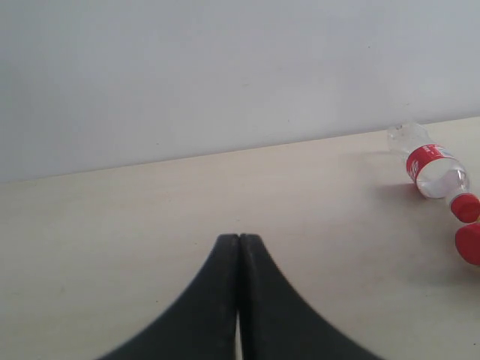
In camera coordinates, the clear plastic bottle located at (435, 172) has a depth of 19.0 in.
